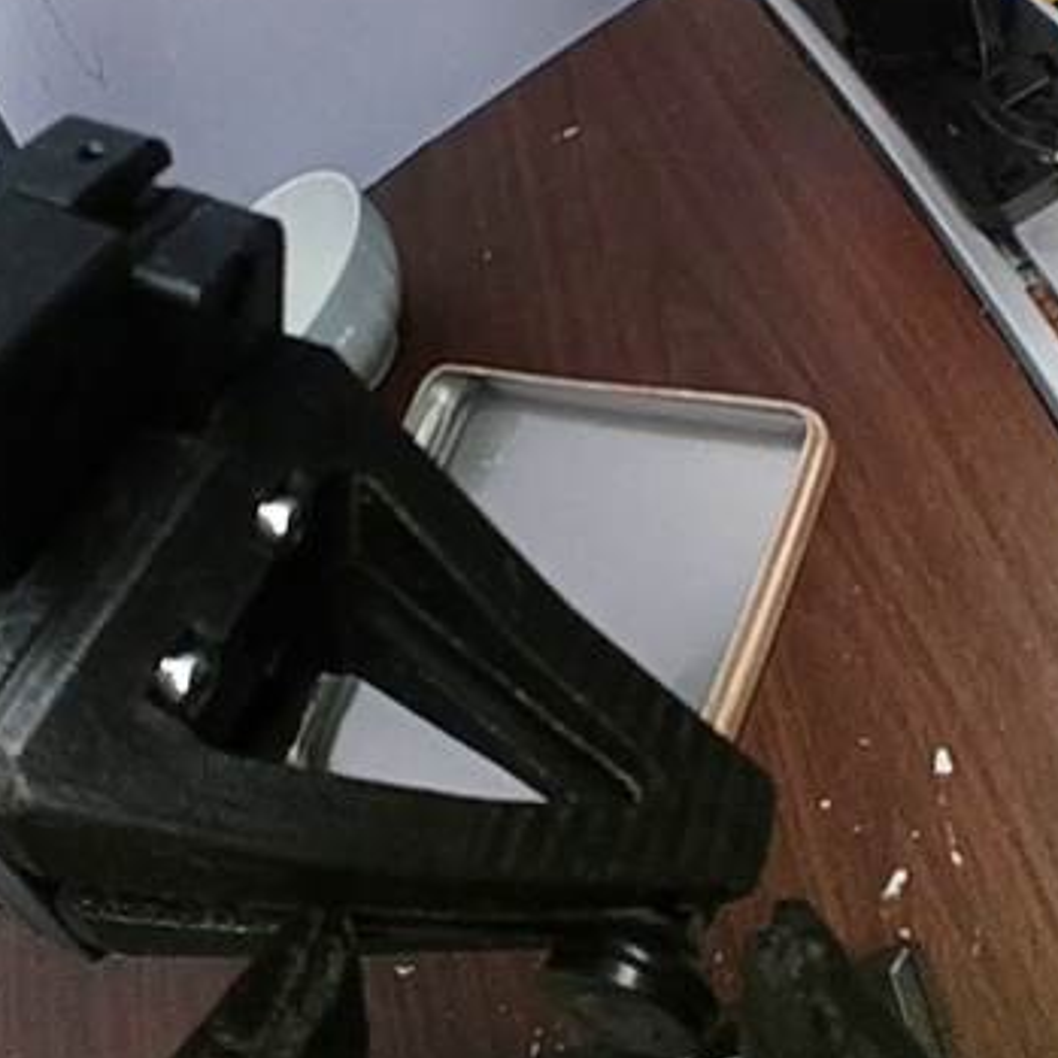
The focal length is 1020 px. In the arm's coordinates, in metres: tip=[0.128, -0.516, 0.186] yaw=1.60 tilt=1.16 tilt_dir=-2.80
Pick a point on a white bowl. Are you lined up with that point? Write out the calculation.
White bowl: at (344, 268)
Going straight down, the gripper lands at: (574, 954)
Offset right in the picture ≈ -0.160 m
Offset up in the picture ≈ 0.262 m
Picture right, in the arm's axes = (cos(yaw), sin(yaw)) = (cos(1.60), sin(1.60)) = (-0.029, 1.000)
Picture up, in the arm's axes = (-sin(yaw), cos(yaw)) = (-1.000, -0.029)
Move = offset right · picture right + offset up · picture up = -0.160 · (-0.029, 1.000) + 0.262 · (-1.000, -0.029) = (-0.257, -0.168) m
New position = tip + move = (0.128, -0.516) + (-0.257, -0.168) = (-0.129, -0.684) m
Distance to move = √((-0.257)² + (-0.168)²) = 0.307 m
Lined up (within 0.02 m)? 0.307 ≥ 0.02, so no
